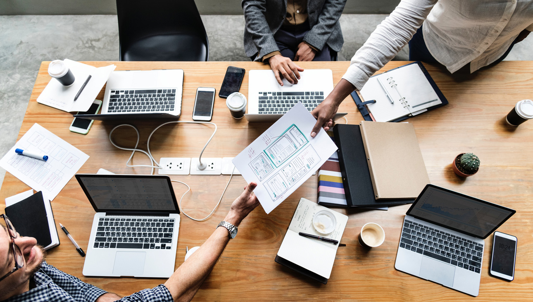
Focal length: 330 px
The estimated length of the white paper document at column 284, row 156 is 0.301 meters.
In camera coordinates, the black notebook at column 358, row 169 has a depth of 1.088 meters.
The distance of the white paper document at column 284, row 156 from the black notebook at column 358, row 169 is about 0.250 meters.
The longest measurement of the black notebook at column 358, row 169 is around 0.294 meters.
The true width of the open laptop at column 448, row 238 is 0.284 meters.
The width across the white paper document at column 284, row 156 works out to 0.205 meters.
